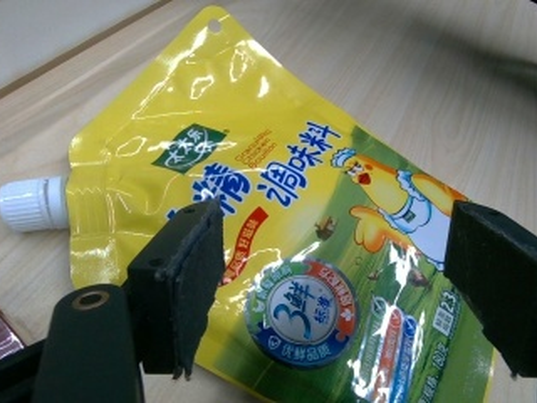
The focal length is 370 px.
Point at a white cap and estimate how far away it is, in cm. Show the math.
Pixel: (32, 197)
Endpoints: (30, 180), (35, 229)
Size in the image = √((35 - 30)² + (229 - 180)²) = 49 px
Real size ≈ 1.9 cm
Depth = focal length × real size / size in the image = 370 × 1.9 / 49 = 14.3 cm
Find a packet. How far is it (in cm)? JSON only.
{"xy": [344, 324], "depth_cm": 13.6}
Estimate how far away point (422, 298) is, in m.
0.149
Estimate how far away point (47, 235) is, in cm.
14.9
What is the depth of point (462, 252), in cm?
9.5
